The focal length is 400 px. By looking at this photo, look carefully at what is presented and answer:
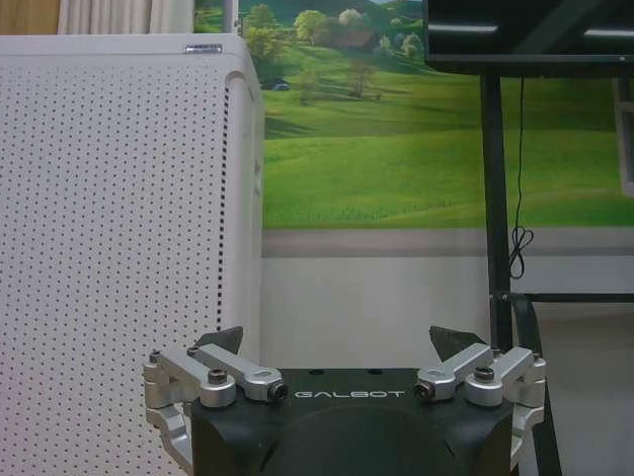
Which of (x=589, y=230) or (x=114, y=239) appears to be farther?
(x=589, y=230)

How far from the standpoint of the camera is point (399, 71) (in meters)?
1.23

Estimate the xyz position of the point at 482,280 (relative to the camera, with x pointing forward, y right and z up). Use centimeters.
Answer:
(115.4, 47.9, -12.2)

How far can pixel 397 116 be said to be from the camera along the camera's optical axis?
1218mm

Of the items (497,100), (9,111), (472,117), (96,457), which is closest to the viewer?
(96,457)

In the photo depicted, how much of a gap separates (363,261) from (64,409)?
31.07 inches

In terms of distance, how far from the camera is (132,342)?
2.131 ft

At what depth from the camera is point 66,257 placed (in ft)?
2.20

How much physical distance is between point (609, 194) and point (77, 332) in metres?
1.39

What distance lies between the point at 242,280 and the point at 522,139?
37.96 inches

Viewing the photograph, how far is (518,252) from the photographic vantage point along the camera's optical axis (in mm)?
1141

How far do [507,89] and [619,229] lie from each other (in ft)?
1.72

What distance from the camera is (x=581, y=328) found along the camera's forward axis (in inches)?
44.41

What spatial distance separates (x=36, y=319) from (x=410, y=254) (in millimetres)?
903

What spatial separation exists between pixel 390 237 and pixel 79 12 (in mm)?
1094

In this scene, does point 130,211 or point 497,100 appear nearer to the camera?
point 130,211

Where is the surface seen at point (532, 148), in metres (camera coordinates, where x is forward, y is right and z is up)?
(1.191, 0.643, 0.268)

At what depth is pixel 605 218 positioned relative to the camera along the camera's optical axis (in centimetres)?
116.1

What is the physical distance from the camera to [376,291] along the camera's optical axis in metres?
1.16

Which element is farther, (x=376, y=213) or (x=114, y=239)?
(x=376, y=213)

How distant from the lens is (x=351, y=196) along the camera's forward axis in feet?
3.92

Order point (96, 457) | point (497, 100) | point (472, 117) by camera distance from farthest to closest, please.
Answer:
1. point (472, 117)
2. point (497, 100)
3. point (96, 457)

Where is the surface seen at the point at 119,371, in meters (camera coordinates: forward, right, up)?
(0.644, -0.323, -0.218)
